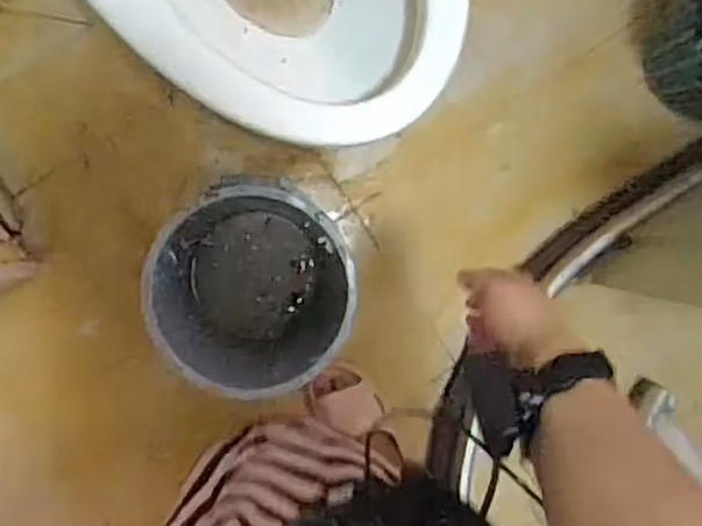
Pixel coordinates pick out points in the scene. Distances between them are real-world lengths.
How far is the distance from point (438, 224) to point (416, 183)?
0.244 ft

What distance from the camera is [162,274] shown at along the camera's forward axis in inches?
43.91

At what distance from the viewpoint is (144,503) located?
123.6cm

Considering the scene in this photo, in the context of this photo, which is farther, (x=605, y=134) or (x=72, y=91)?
(x=605, y=134)

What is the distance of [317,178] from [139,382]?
442mm

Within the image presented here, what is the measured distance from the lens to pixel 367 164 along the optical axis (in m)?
1.191

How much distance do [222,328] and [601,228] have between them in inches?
24.37

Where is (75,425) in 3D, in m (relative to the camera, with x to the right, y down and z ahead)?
(-0.446, 0.262, 1.216)

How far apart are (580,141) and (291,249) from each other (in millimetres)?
521

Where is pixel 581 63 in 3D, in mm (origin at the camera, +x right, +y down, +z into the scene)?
(381, -330, 1244)

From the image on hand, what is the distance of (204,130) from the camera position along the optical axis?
3.812 ft

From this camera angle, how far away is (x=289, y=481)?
2.751ft

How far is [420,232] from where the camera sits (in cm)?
120.8

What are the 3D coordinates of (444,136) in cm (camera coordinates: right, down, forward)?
(14.3, -19.5, 116.1)

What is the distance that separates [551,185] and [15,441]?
0.969m

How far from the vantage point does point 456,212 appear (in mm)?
1197

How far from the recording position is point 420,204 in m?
1.199

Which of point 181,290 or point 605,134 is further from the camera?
point 605,134

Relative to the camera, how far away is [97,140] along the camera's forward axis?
45.99 inches

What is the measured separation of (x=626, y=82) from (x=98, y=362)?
978mm
